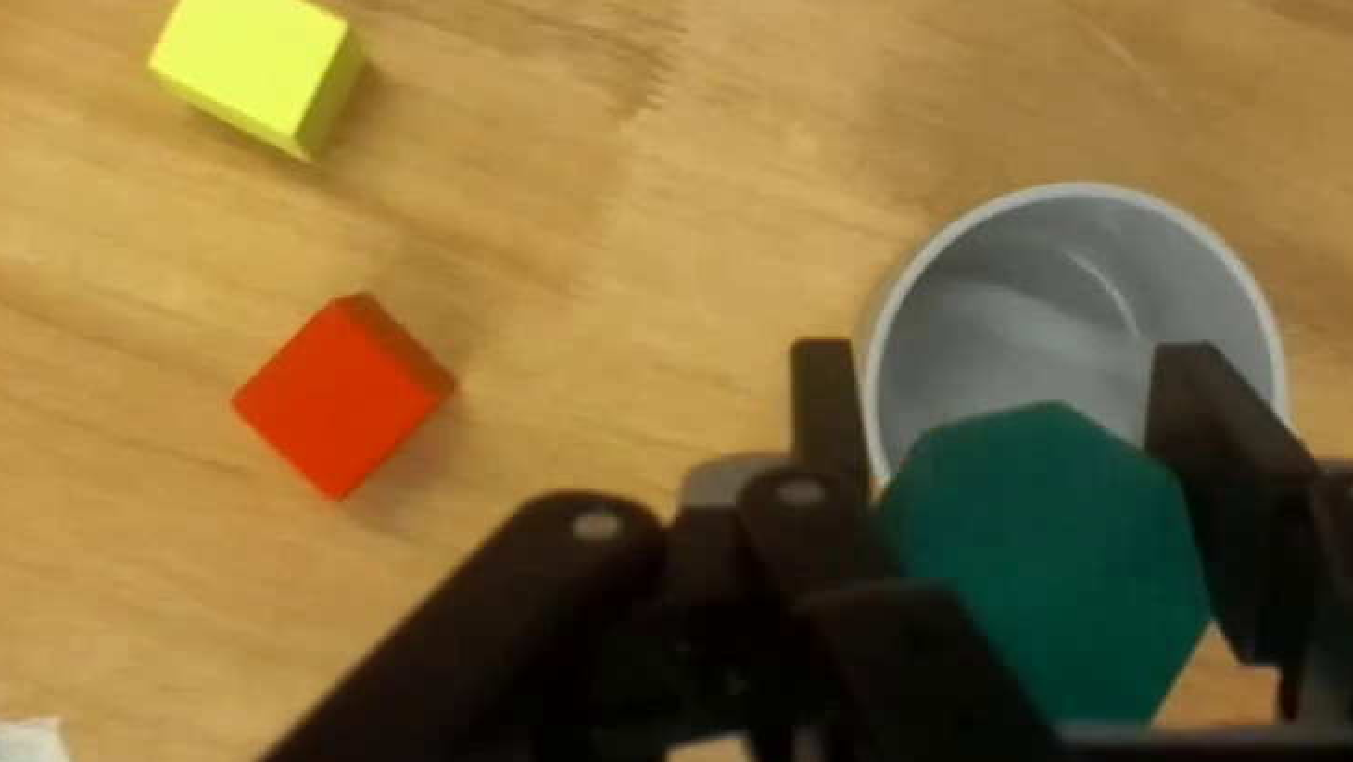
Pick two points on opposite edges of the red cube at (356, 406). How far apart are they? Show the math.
Real span ~ 3.4 cm
Opposite edges: (289, 339), (399, 449)
Span in the image = sqrt((399 - 289)**2 + (449 - 339)**2) = 156 px
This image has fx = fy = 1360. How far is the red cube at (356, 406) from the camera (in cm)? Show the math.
Depth = focal length * real span / span in the image = 1360 * 3.4 / 156 = 29.6 cm
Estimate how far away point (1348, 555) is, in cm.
11.5
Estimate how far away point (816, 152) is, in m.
0.328
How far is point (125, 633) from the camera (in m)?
0.324
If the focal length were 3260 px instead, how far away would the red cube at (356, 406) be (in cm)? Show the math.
Depth = focal length * real span / span in the image = 3260 * 3.4 / 156 = 71.1 cm
